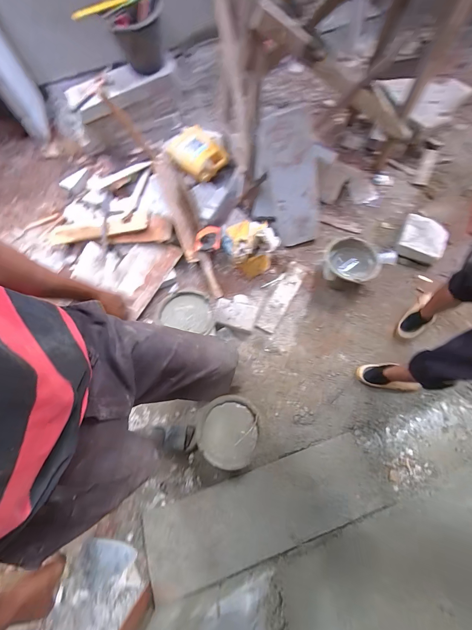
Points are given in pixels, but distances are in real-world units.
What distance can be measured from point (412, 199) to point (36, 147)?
2.609m

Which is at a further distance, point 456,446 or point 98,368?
point 456,446

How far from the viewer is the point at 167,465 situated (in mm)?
1263

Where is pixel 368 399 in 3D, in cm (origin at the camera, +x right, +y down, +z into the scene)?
(59.7, 38.2, 131.3)

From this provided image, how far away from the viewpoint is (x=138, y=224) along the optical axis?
1581 millimetres

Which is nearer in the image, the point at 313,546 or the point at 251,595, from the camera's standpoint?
the point at 251,595

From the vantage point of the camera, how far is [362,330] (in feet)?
4.818

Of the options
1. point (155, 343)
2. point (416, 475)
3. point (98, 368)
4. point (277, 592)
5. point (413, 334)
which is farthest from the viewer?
point (413, 334)

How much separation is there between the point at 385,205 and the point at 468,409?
120.8cm

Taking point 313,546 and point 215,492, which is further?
point 215,492

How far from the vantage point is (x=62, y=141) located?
2.002 metres

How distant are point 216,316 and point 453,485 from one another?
1.232m

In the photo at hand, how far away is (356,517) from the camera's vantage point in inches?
44.91

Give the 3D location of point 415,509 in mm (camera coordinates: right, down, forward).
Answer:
(660, 716, 1071)

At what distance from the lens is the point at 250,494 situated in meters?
1.180

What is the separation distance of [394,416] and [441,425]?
21.3 cm

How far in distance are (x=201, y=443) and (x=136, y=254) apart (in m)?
1.020

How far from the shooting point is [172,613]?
1.036m

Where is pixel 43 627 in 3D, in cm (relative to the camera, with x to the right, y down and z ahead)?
(-76.2, 123.7, 115.1)

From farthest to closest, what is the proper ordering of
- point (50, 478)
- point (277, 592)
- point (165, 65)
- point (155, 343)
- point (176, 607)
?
1. point (165, 65)
2. point (176, 607)
3. point (277, 592)
4. point (155, 343)
5. point (50, 478)

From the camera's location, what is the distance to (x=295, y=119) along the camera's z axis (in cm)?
115.5

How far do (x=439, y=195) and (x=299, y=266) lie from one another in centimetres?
99.5

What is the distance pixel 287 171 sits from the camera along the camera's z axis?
146.8cm
